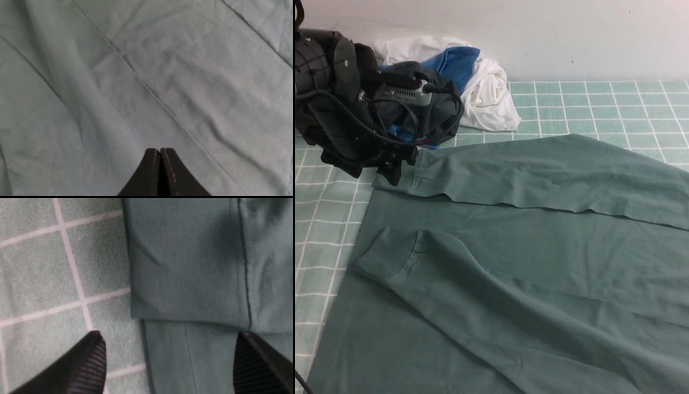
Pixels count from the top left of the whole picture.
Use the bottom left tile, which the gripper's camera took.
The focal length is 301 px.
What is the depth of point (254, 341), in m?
0.104
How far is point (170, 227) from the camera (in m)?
0.154
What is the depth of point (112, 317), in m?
0.154
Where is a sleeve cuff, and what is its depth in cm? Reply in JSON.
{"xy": [183, 253], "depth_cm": 15.2}
